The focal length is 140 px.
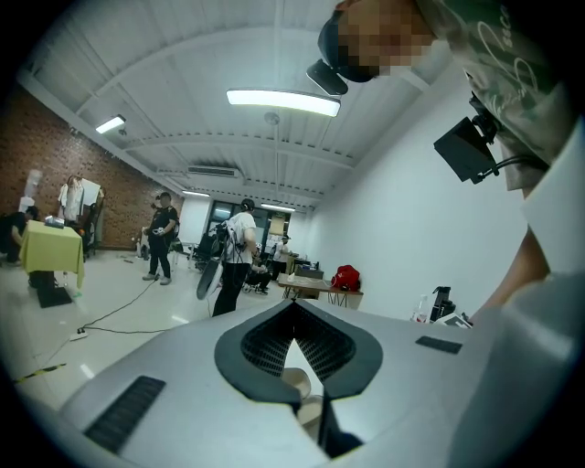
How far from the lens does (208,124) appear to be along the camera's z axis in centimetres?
186.0

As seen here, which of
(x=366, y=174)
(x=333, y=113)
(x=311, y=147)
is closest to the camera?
(x=333, y=113)

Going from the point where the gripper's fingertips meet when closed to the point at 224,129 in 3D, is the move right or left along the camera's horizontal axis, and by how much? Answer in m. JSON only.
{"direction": "left", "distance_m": 1.210}

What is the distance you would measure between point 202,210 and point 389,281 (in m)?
5.17

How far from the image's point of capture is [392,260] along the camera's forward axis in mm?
1146

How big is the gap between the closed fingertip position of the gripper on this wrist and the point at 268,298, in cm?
300.9

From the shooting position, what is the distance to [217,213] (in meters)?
4.44

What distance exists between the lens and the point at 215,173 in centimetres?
302.6

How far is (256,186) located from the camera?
4.00 metres

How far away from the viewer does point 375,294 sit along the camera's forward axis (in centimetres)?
126.6

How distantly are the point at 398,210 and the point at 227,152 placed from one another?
3.35 meters

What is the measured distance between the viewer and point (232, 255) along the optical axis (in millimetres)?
1358

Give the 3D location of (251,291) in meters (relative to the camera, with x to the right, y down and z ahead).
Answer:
(-0.905, 1.331, 2.968)

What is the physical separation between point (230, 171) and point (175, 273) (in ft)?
9.36

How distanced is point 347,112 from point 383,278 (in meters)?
2.09

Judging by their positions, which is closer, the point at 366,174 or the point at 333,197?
the point at 366,174

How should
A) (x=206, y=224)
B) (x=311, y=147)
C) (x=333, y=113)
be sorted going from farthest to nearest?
(x=206, y=224)
(x=311, y=147)
(x=333, y=113)

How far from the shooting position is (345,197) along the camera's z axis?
8.386 feet

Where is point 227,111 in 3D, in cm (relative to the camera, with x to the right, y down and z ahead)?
(-99.4, -188.5, 161.6)

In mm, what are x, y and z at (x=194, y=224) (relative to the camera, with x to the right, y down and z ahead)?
(-3313, -303, 4153)

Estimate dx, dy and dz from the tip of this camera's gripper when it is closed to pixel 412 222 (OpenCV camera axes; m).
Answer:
(1.053, -0.147, 0.869)

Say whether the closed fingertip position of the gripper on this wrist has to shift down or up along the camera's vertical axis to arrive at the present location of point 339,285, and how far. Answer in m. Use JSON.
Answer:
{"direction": "down", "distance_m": 0.589}

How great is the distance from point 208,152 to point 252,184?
1.56 meters

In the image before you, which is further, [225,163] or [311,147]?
[225,163]

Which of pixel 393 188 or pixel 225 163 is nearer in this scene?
pixel 393 188

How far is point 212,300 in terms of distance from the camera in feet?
6.84

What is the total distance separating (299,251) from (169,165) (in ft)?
16.67
